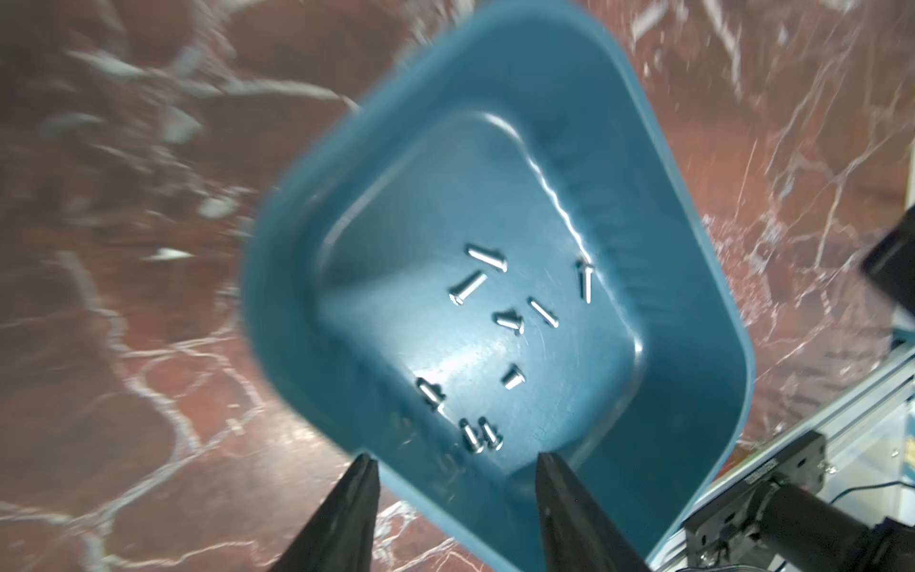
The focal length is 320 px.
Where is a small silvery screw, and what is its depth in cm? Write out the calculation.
Location: (474, 445)
Endpoints: (461, 419), (479, 452)
Apparent size = √((479 − 461)² + (452 − 419)²) = 38 px
True size ≈ 2.4 cm
Distance = focal length × true size / apparent size = 320 × 2.4 / 38 = 20.2 cm
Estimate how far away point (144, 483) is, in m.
0.145
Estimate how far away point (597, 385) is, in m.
0.229
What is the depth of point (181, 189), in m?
0.134
